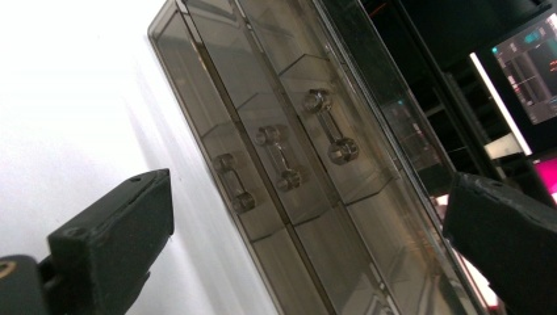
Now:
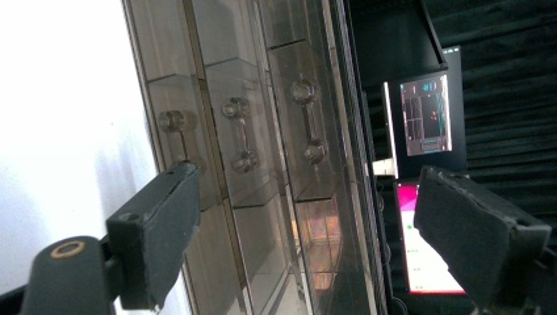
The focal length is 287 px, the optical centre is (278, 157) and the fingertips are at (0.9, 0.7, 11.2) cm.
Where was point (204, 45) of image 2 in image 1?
[231, 92]
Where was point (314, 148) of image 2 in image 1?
[341, 149]
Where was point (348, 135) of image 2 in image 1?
[372, 128]
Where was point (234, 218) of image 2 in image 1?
[298, 236]
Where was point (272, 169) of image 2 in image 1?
[318, 181]
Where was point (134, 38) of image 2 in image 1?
[184, 107]
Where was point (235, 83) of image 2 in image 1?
[264, 115]
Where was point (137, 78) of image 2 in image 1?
[193, 137]
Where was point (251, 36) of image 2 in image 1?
[263, 69]
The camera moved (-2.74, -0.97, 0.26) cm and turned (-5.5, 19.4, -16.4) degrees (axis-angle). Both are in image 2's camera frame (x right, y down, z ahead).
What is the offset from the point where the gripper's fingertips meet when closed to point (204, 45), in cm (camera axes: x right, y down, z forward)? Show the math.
Same point in image 1: (231, 92)
Lens distortion: small
With the camera's turn undone = (231, 92) rotated by (5.5, -19.4, 16.4) degrees = (148, 26)
Parallax in x = 148 − 204 = -56 px
Pixels from centre = 148 − 278 = -130 px
Depth = (focal length × move right − pixels from centre × move ahead) / parallax = (287 × (-2.74) − (-130) × 0.26) / (-56) = (-786.38 − (-33.8)) / (-56) = -752.58 / (-56) = 13.4 cm
Right of the camera = (x − centre x) × depth / focal length = (204 − 278) × 13.4 / 287 = -3.5 cm
Down from the camera = (y − centre y) × depth / focal length = (45 − 157) × 13.4 / 287 = -5.2 cm
From the fingertips = (right, down, depth) − fingertips = (-3.5, -5.2, 13.4) − (0.9, 0.7, 11.2) = (-4.4, -5.9, 2.2) cm
Between the fingers? no
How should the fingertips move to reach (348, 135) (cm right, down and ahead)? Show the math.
Same point in image 1: (372, 128)
Lens distortion: small
With the camera's turn undone = (372, 128) rotated by (5.5, -19.4, 16.4) degrees = (281, 115)
Parallax in x = 281 − 348 = -67 px
Pixels from centre = 281 − 278 = 3 px
Depth = (focal length × move right − pixels from centre × move ahead) / parallax = (287 × (-2.74) − 3 × 0.26) / (-67) = (-786.38 − 0.78) / (-67) = -787.16 / (-67) = 11.7 cm
Right of the camera = (x − centre x) × depth / focal length = (348 − 278) × 11.7 / 287 = 2.9 cm
Down from the camera = (y − centre y) × depth / focal length = (135 − 157) × 11.7 / 287 = -0.9 cm
From the fingertips = (right, down, depth) − fingertips = (2.9, -0.9, 11.7) − (0.9, 0.7, 11.2) = (2.0, -1.6, 0.5) cm
Between the fingers? maybe
